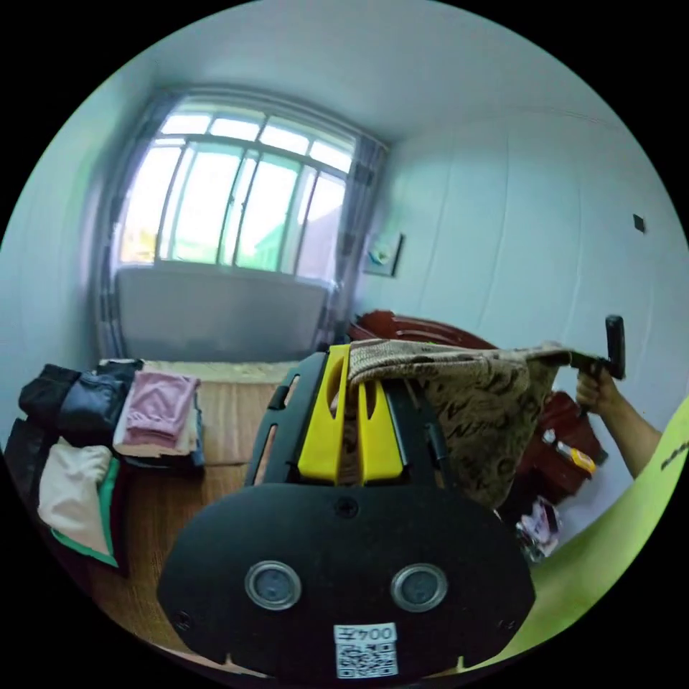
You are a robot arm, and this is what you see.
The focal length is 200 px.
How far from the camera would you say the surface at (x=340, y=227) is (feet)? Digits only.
7
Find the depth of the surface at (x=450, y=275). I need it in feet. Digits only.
5
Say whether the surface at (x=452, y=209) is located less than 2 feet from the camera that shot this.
no
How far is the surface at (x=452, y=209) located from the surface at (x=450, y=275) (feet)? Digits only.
2
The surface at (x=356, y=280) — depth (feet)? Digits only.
8
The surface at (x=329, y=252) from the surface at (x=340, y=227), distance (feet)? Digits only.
1
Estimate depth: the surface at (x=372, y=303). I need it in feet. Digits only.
8
